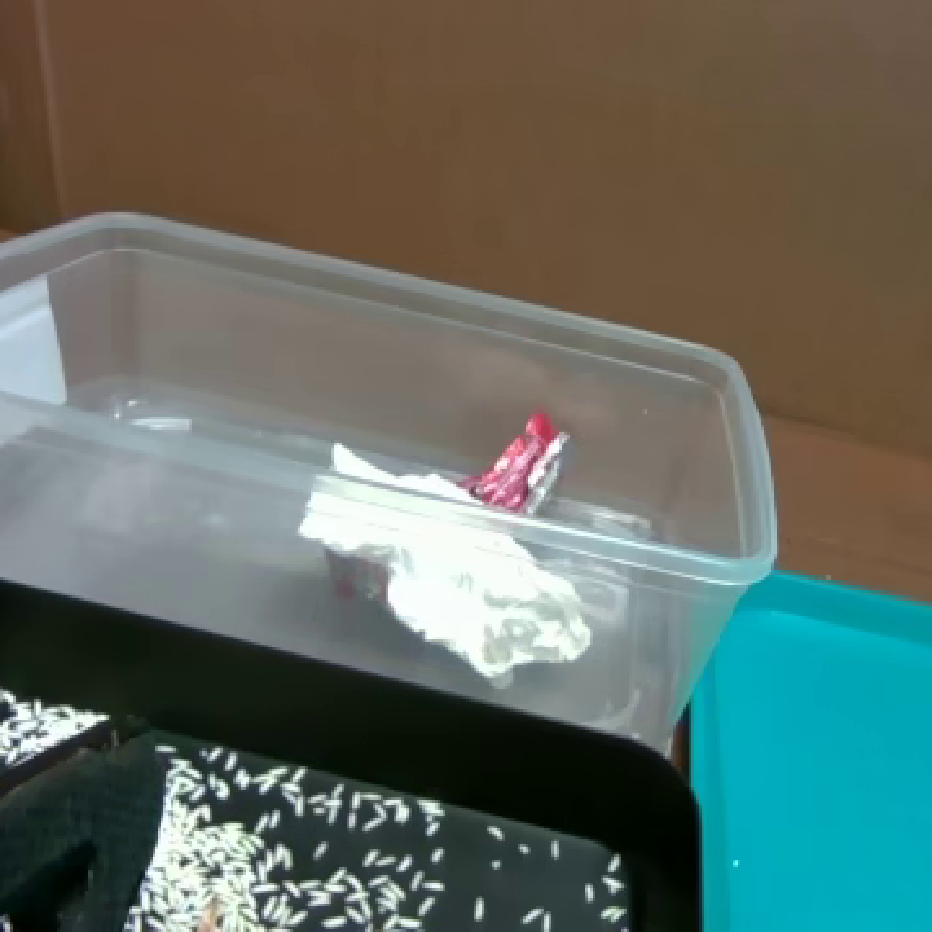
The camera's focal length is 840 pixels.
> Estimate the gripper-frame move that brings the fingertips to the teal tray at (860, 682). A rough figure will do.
13 cm to the right, 18 cm down, 23 cm forward.
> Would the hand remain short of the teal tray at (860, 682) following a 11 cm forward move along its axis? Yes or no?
Yes.
